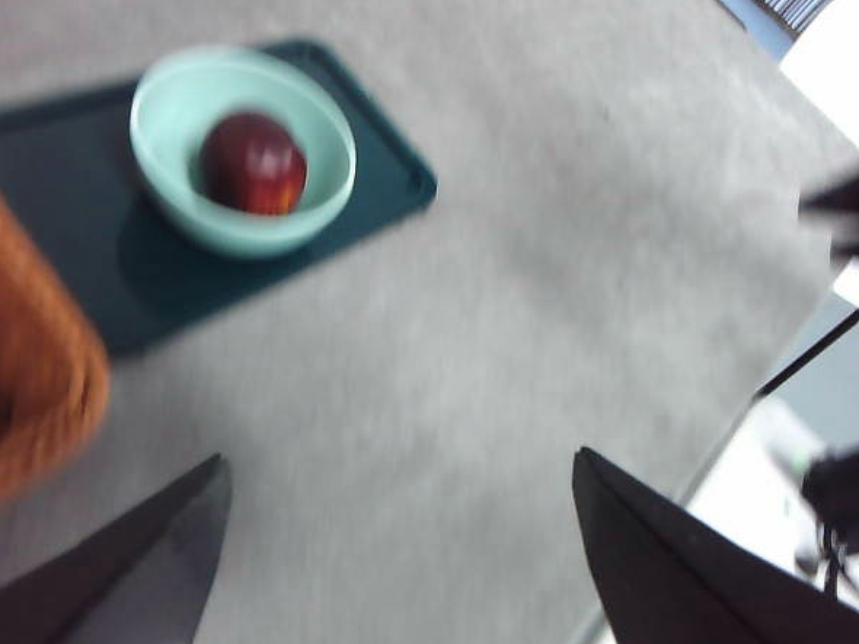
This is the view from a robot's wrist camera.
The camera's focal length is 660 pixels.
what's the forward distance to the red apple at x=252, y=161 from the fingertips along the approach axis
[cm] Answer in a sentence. Looking down the gripper's axis, the fingertips are behind the red apple at x=252, y=161 by 25.6 cm.
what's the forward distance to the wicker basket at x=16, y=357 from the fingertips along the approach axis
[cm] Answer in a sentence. Looking down the gripper's axis, the fingertips are behind the wicker basket at x=16, y=357 by 15.4 cm.
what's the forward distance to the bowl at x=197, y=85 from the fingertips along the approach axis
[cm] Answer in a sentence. Looking down the gripper's axis, the fingertips are behind the bowl at x=197, y=85 by 30.8 cm.
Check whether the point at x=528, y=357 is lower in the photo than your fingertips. No.
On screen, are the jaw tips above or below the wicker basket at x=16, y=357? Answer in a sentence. In the picture, the jaw tips are below the wicker basket at x=16, y=357.
